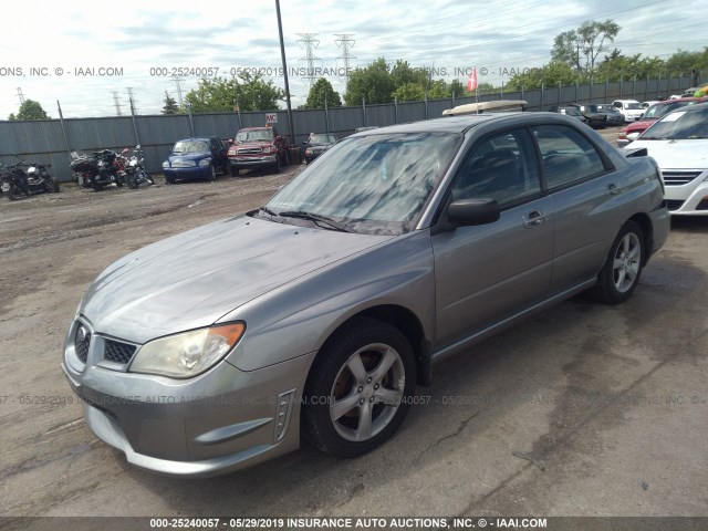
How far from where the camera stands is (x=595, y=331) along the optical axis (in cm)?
395

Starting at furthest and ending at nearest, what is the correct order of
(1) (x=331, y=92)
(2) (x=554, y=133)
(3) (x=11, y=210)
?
1. (1) (x=331, y=92)
2. (3) (x=11, y=210)
3. (2) (x=554, y=133)

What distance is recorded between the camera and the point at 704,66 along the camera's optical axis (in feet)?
236

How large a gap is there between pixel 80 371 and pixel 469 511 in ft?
6.40

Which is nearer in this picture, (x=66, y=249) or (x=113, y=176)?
(x=66, y=249)

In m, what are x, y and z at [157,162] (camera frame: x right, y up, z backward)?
(-8.43, 4.44, -21.23)

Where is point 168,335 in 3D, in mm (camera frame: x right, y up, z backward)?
(-808, -306, -2156)

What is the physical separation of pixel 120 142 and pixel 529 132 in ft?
66.1

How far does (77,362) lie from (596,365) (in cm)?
323

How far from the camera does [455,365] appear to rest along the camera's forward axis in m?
3.55

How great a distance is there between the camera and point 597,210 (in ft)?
12.5

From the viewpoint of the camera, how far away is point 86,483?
2.54 metres

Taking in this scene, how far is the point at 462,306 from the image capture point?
2969 millimetres

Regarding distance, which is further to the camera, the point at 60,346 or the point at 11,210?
the point at 11,210

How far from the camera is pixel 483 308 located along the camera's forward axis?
10.2 feet

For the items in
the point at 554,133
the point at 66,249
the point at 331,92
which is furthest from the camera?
the point at 331,92

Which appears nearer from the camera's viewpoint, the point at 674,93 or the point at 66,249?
the point at 66,249

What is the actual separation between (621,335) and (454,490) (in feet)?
7.42

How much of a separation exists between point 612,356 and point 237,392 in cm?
277

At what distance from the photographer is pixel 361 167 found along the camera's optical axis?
342cm

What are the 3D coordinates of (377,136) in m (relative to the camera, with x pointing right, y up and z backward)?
(0.18, 0.95, -3.65)

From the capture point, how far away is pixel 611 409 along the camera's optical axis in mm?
2924

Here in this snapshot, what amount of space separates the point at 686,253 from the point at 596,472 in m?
4.46
